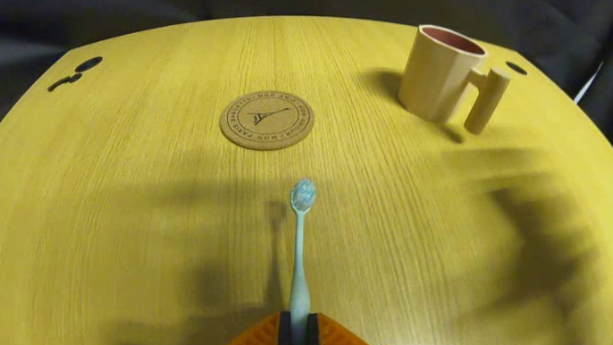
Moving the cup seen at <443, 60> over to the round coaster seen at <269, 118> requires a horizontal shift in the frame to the left.
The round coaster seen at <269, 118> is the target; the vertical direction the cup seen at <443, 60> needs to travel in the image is down.
